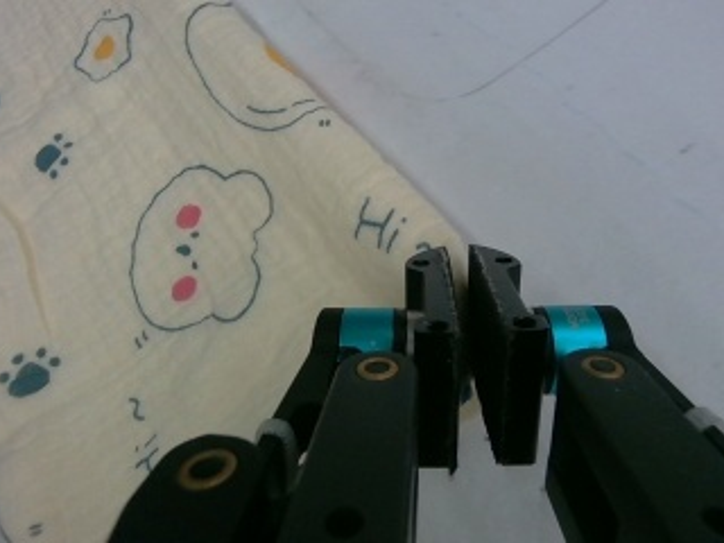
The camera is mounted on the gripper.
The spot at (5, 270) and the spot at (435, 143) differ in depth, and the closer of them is the spot at (435, 143).
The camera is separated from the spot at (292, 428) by 7.1 cm.
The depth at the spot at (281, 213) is 15.1 cm.
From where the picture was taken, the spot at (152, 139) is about 18.1 cm away.
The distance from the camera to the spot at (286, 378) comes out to 13.1 cm.
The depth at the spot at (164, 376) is 14.4 cm.
